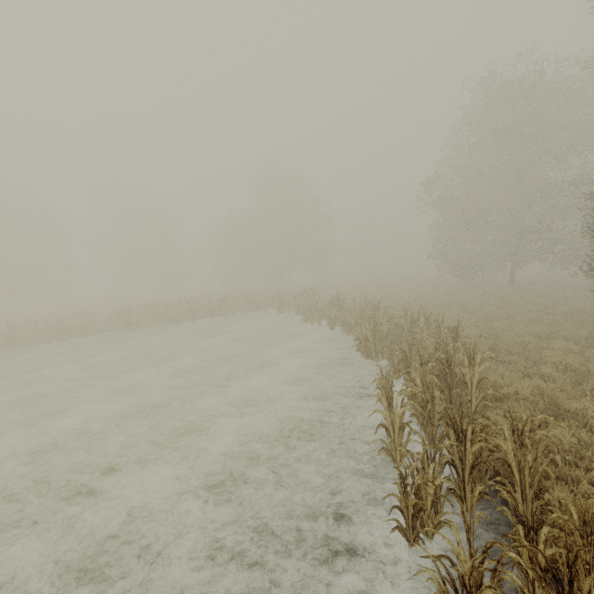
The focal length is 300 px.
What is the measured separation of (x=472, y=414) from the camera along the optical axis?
23.4ft

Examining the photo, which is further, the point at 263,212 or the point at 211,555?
the point at 263,212

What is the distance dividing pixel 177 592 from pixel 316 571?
79.3 inches

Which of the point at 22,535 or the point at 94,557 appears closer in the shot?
the point at 94,557

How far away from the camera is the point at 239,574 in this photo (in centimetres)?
440

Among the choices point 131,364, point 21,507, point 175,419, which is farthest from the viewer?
point 131,364

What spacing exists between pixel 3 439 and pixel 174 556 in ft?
25.6

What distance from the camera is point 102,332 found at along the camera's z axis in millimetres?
21656

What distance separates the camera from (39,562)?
489 cm

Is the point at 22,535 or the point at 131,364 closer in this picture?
the point at 22,535

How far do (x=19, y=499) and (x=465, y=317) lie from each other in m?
18.2

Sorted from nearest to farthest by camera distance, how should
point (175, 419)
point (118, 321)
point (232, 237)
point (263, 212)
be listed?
point (175, 419) → point (118, 321) → point (232, 237) → point (263, 212)

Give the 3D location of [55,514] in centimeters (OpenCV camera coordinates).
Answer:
(-479, 431, 589)

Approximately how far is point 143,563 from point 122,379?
389 inches

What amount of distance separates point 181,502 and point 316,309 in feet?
48.8

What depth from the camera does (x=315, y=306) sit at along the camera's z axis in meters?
20.8

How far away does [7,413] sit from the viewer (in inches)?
409

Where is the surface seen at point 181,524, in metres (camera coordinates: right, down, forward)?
(-2.10, 4.14, 5.39)

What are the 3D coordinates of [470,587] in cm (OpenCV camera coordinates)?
(152, 254, 260)

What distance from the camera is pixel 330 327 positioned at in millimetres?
17609
